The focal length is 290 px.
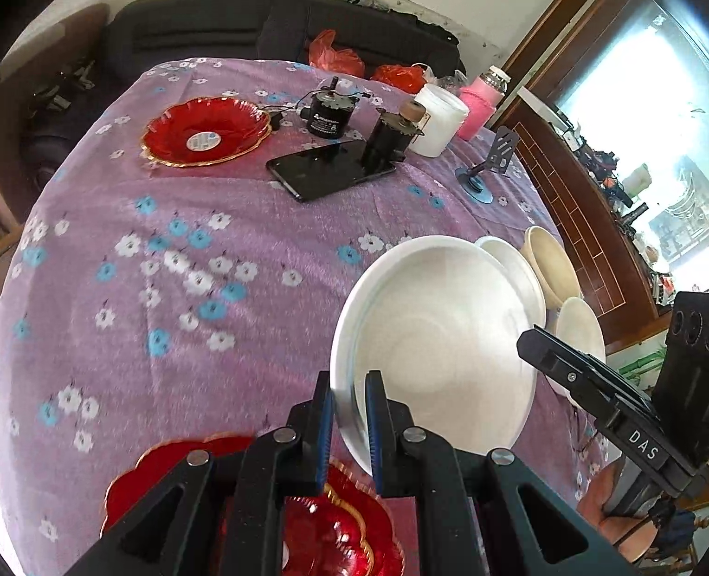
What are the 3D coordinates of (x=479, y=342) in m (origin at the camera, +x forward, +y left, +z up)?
(0.163, -0.078, -0.033)

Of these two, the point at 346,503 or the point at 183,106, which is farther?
the point at 183,106

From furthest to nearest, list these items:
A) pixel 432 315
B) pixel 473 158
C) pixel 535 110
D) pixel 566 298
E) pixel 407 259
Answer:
pixel 535 110 → pixel 473 158 → pixel 566 298 → pixel 432 315 → pixel 407 259

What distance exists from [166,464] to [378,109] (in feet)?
1.484

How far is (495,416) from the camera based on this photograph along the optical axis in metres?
0.145

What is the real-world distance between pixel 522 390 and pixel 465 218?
281 millimetres

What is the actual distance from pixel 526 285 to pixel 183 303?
15.16 inches

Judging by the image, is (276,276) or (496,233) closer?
(276,276)

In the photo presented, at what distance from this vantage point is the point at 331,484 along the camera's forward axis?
15.3 cm

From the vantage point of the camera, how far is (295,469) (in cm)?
6.6

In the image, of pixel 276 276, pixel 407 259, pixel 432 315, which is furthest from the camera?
pixel 276 276

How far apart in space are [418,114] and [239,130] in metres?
0.241

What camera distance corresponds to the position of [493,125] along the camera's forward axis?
1.283 metres

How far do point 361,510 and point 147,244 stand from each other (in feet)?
0.927

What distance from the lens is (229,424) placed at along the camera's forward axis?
17.8 cm

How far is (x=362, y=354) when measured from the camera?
0.443 ft

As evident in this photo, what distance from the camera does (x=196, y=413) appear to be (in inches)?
6.79

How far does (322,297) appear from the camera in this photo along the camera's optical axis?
25.3 cm

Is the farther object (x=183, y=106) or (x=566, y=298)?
(x=566, y=298)

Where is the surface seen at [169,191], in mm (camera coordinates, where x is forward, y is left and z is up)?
(241, 193, 104)

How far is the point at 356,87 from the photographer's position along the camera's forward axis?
0.458 meters

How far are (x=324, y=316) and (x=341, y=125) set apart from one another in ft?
0.902

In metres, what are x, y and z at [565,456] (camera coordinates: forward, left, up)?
(0.268, -0.303, -0.234)
